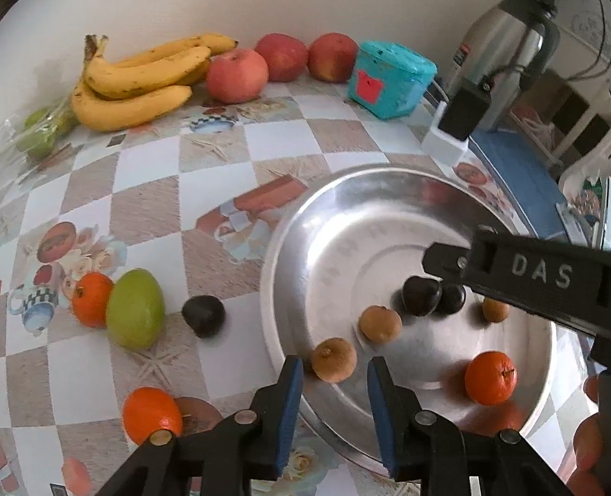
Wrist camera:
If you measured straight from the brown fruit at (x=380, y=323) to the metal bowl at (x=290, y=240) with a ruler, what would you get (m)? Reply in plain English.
The straight-line distance between the brown fruit at (x=380, y=323) and the metal bowl at (x=290, y=240) is 0.076 m.
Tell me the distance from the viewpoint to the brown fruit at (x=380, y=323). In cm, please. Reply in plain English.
The distance between the lens and the brown fruit at (x=380, y=323) is 16.5 cm.
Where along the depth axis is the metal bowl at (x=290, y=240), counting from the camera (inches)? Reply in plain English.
The estimated depth of the metal bowl at (x=290, y=240) from the camera is 7.0 in.
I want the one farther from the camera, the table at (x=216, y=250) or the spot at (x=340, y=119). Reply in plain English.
When the table at (x=216, y=250) and the spot at (x=340, y=119) are compared by camera distance, the farther is the spot at (x=340, y=119).
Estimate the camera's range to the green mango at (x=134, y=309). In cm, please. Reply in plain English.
The camera is separated from the green mango at (x=134, y=309) by 13.9 cm.
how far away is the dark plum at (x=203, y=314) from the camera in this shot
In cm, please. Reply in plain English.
Along the camera's viewing axis, the dark plum at (x=203, y=314) is 15.5 cm out.
